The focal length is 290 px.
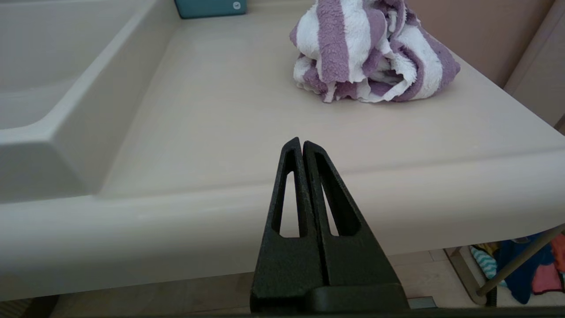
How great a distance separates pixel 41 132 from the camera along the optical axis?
173 millimetres

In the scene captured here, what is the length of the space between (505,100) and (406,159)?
0.13m

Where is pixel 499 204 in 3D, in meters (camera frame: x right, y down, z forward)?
(0.151, 0.031, 0.196)

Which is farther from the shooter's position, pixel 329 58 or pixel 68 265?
pixel 329 58

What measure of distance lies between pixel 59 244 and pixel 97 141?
2.94 inches

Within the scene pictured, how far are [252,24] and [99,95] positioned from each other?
10.17 inches

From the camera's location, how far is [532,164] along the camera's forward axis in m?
0.20

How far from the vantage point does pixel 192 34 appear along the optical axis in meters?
0.40

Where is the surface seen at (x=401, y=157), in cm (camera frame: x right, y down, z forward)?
(8.9, -0.2, 21.4)

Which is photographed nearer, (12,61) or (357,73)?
(357,73)

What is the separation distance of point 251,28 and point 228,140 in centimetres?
23.8

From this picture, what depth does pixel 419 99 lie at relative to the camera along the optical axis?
0.26 metres

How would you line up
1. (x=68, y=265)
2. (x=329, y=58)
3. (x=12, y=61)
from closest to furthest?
(x=68, y=265), (x=329, y=58), (x=12, y=61)

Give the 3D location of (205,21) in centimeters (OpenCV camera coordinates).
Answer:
(-12.0, -21.2, 43.0)

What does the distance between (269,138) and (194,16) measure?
327mm

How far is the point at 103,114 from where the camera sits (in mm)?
221

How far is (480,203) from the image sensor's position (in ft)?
0.64

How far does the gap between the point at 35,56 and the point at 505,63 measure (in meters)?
0.81

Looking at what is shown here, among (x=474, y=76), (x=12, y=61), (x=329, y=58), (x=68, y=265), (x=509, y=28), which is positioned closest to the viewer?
(x=68, y=265)

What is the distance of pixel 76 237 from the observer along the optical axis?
0.589 feet

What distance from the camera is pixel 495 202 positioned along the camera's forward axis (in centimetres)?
19.6

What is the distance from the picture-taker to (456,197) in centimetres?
19.2
